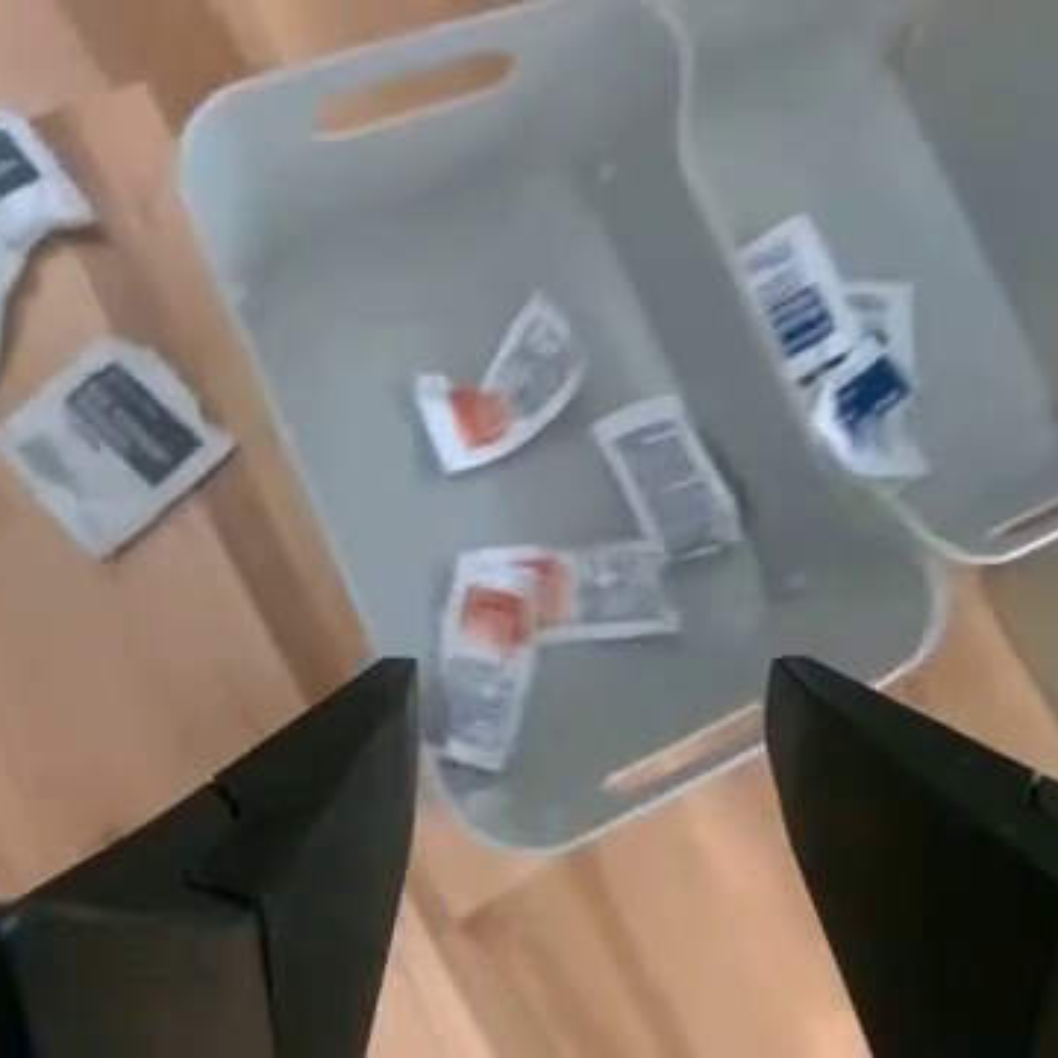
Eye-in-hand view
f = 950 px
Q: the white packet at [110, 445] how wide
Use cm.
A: About 5.3cm.
